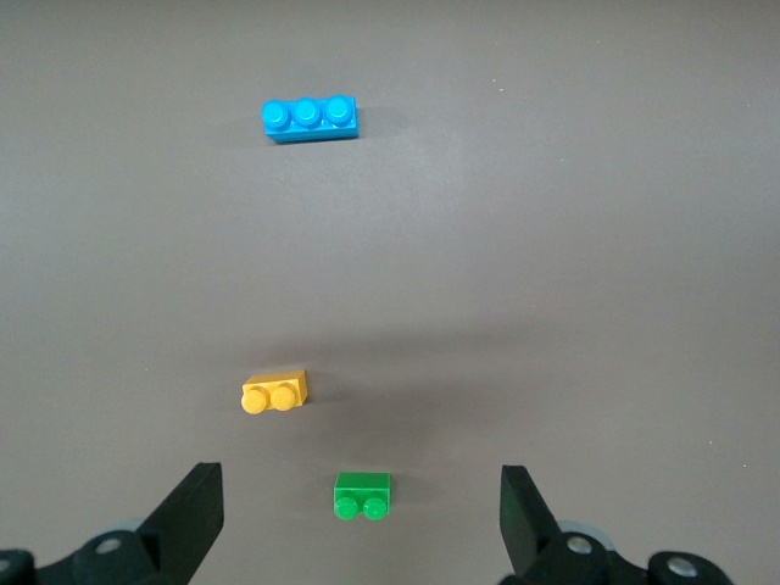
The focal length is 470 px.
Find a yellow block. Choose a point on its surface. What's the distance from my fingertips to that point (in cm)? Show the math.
Where the fingertips would meet: pixel (364, 476), depth ≈ 16.4 cm
Yellow block: pixel (280, 390), depth ≈ 50.1 cm
Ahead = object depth − fingertip depth = 50.1 − 16.4 = 33.7 cm
Right of the fingertips ≈ -11.0 cm
Down from the fingertips ≈ 3.6 cm
Total distance = √(ahead² + right² + down²) = √(33.7² + (-11.0)² + 3.6²) = 35.6 cm
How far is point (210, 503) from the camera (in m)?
0.140
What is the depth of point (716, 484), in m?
0.571
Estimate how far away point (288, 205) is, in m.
0.528
